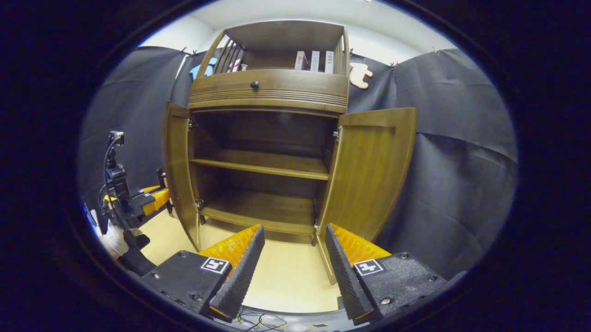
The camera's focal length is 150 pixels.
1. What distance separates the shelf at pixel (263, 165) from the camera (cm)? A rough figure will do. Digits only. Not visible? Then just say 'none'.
52
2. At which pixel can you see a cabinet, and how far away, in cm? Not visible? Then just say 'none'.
(268, 92), 39 cm
